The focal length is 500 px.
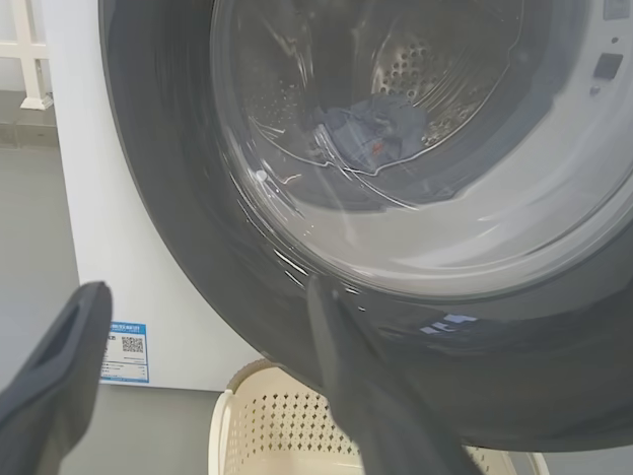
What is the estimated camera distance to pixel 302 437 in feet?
1.94

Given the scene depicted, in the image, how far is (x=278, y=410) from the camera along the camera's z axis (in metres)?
0.57

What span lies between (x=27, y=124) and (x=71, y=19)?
2.525 ft

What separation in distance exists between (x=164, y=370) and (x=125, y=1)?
434 mm

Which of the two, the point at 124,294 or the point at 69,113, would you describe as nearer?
the point at 69,113

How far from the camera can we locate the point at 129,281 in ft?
1.70

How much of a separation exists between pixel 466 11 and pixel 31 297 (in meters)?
0.70

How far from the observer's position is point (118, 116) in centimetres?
38.3

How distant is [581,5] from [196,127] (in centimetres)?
33.0

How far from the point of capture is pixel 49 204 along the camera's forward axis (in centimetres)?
91.2

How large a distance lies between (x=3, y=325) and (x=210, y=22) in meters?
0.57

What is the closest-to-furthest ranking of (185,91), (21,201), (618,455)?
(185,91), (618,455), (21,201)

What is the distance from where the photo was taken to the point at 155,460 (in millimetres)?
566

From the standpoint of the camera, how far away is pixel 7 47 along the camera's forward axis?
0.96m

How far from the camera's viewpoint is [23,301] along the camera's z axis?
71.1 centimetres

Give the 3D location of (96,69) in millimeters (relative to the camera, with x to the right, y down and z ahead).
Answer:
(-185, -142, 390)

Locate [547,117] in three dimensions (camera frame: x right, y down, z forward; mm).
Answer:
(205, -109, 483)

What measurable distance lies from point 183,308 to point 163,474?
0.19 metres

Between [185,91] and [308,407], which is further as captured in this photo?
[308,407]

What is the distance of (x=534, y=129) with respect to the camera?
487 mm

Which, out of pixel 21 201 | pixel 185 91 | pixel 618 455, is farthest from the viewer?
pixel 21 201

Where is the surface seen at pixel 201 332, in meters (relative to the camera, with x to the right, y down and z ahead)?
(-0.132, 0.111, 0.567)

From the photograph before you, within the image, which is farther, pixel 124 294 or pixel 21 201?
pixel 21 201
